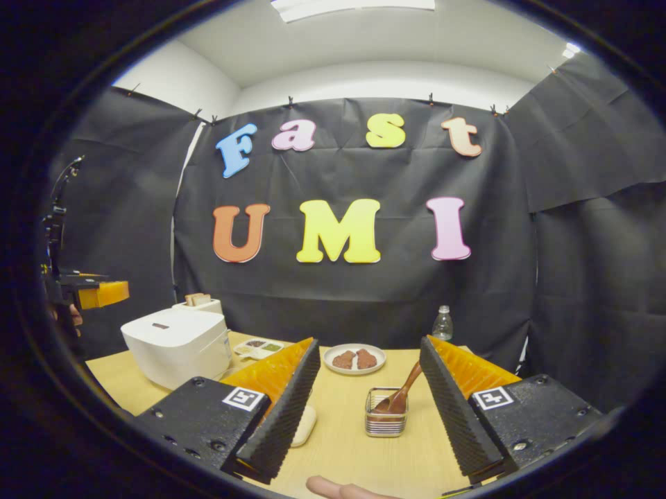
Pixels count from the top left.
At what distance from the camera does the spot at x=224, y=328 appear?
About 54.7 cm
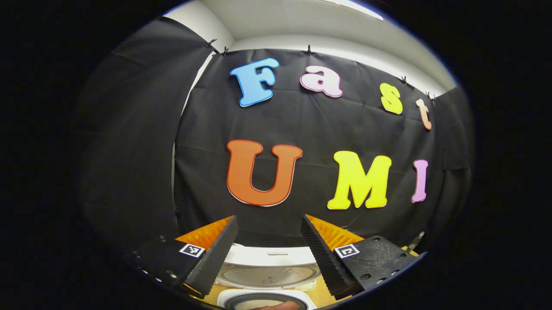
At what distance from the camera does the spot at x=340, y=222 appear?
About 51.0 cm
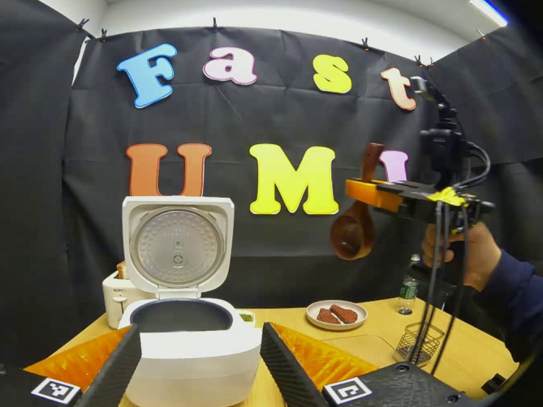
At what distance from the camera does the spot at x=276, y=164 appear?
About 96.6 cm
